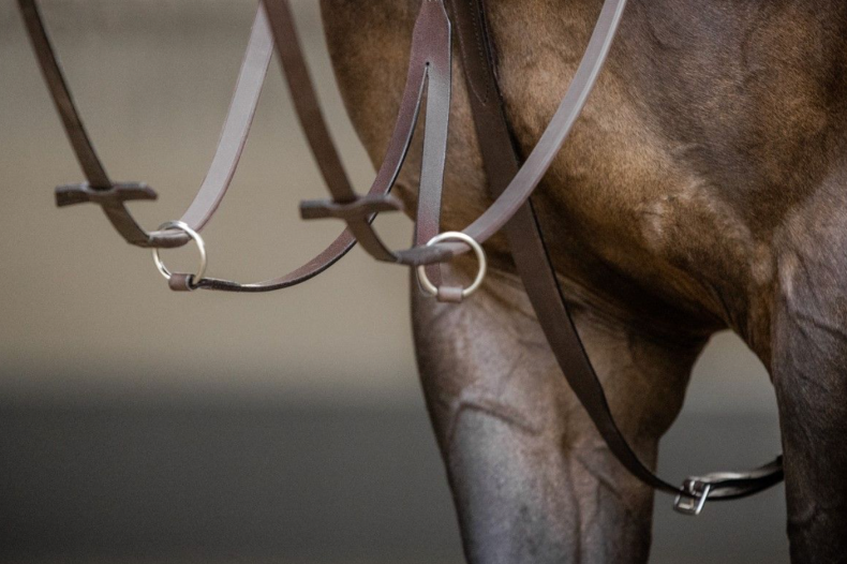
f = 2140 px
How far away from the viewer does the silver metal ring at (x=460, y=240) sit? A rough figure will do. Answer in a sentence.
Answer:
The silver metal ring at (x=460, y=240) lies at roughly 1.3 metres from the camera.
